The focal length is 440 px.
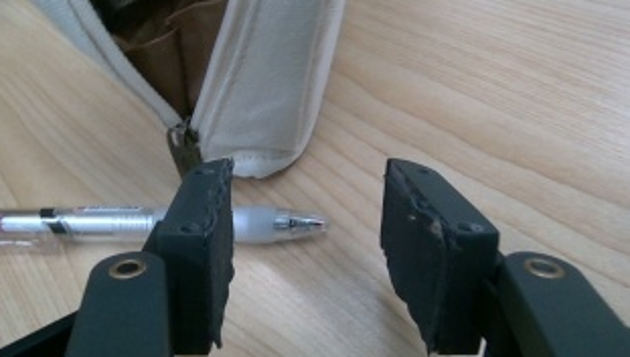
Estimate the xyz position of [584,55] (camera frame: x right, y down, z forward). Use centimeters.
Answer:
(9.7, -4.5, 16.8)

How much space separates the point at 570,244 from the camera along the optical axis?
127 mm

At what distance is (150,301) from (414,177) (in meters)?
0.056

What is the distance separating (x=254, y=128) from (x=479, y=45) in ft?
0.338

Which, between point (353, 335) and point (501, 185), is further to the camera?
point (501, 185)

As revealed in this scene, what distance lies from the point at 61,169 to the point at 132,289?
0.130m

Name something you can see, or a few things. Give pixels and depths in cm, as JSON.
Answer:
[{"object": "pen", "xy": [118, 222], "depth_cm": 14.0}]

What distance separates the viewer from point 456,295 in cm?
7.5

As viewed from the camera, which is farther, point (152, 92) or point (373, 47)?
point (373, 47)

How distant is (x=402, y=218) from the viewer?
0.090 meters

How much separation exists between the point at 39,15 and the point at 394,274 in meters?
0.256

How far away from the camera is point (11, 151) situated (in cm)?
17.5

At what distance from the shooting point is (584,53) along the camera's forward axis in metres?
0.168

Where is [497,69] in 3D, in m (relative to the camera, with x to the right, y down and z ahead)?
(0.067, -0.040, 0.169)

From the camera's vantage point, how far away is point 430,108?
0.162 m

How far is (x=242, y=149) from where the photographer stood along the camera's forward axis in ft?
0.447

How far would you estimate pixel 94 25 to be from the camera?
102 millimetres

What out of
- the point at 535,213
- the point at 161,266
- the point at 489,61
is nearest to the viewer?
the point at 161,266
